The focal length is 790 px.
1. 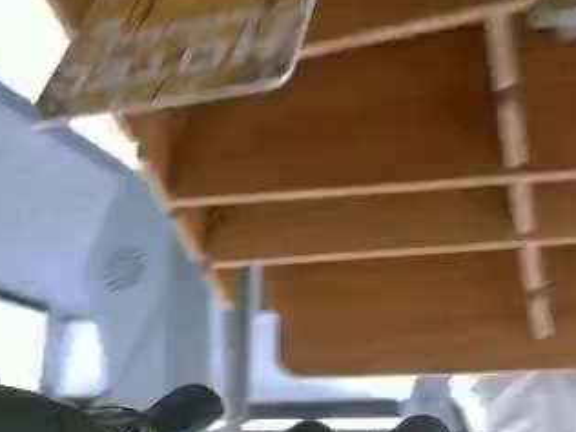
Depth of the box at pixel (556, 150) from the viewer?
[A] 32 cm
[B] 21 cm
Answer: B
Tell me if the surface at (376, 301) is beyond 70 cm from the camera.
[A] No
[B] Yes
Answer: A
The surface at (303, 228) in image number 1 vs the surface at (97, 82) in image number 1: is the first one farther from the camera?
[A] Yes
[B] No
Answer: A
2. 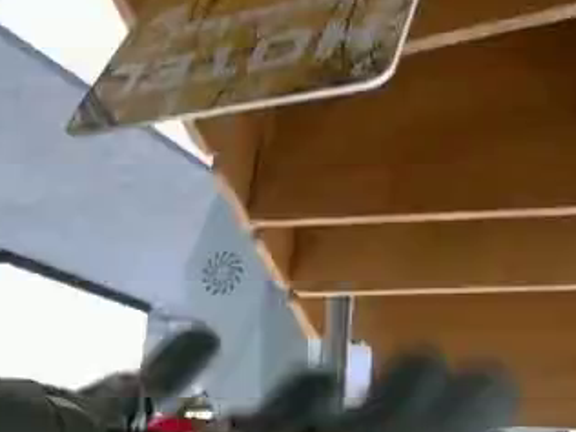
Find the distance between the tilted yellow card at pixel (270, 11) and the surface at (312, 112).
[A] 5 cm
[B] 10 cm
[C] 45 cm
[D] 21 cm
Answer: B
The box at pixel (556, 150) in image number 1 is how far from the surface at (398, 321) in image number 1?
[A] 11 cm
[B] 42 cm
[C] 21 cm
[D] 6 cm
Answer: A
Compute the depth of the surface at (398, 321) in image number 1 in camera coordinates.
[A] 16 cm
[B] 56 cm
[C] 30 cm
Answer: C
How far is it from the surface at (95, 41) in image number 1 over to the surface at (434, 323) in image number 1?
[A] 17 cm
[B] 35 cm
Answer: A
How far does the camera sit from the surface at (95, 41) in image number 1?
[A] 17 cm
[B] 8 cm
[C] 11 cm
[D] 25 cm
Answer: A
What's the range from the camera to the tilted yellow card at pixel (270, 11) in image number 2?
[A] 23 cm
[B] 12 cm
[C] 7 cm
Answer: B
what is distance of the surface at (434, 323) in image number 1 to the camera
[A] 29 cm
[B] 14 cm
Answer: A
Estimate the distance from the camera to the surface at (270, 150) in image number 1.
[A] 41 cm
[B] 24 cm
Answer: B
